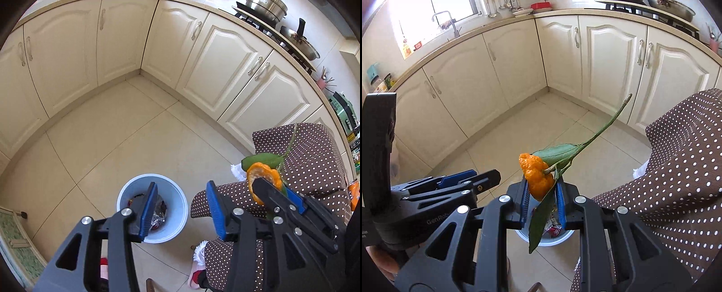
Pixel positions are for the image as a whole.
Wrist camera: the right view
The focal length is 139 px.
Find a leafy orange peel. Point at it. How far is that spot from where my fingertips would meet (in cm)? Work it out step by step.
Where the fingertips would meet: at (543, 176), depth ≈ 12.9 cm
Leafy orange peel: at (536, 177), depth ≈ 10.1 cm
Ahead = object depth - fingertip depth = 10.1 - 12.9 = -2.8 cm
Right of the fingertips ≈ -0.5 cm
Down from the fingertips ≈ -0.7 cm
Distance = sqrt(ahead^2 + right^2 + down^2) = sqrt((-2.8)^2 + (-0.5)^2 + (-0.7)^2) = 2.9 cm
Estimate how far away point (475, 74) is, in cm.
76.0
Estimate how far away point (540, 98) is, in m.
1.283
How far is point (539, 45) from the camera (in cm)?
94.4
